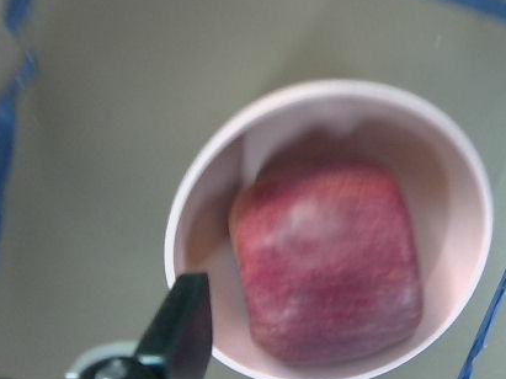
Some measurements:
distance camera to the apple (cm) ... 19.3
the bowl at (381, 123) offset above or below gripper aim (wrist camera) (cm; use signs: + is up) ... +3.1
forward gap from the gripper tips along the gripper's pointing direction to the bowl at (381, 123) (cm) ... 8.6
the apple lateral displacement from the jaws (cm; positive means right) ... -1.9
